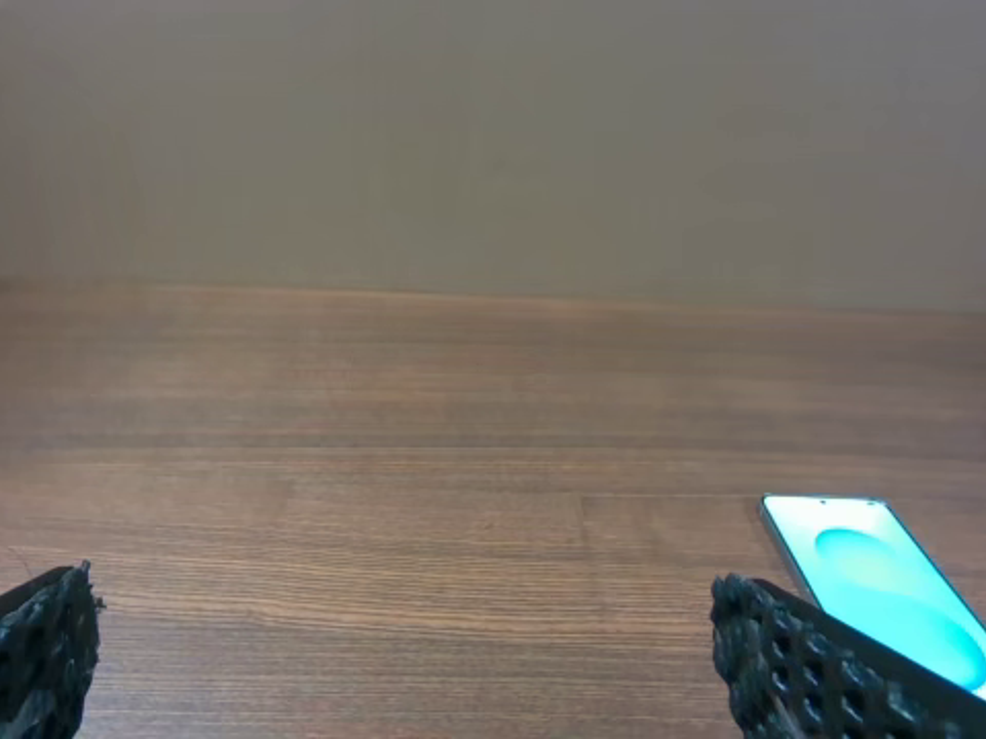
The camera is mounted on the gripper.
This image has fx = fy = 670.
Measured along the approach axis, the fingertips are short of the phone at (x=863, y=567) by 18 cm.
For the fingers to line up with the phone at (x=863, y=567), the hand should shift 22 cm right.
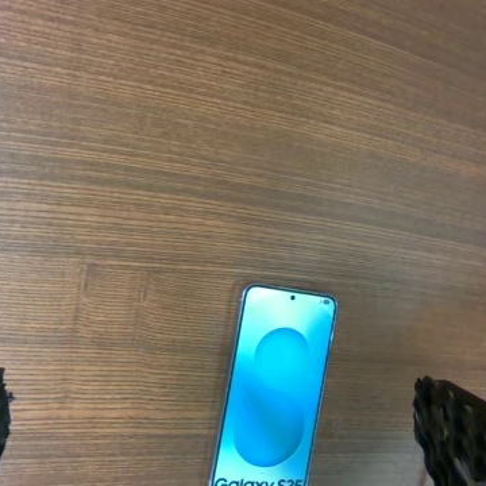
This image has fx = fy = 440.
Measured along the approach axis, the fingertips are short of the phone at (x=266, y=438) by 14 cm.
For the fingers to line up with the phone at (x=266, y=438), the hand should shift 3 cm right.
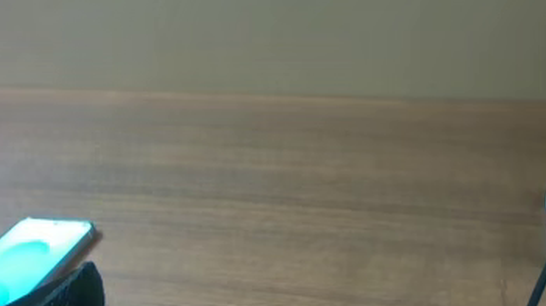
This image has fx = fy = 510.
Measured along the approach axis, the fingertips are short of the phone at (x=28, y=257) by 22 cm.
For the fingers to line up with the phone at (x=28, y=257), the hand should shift 24 cm left.
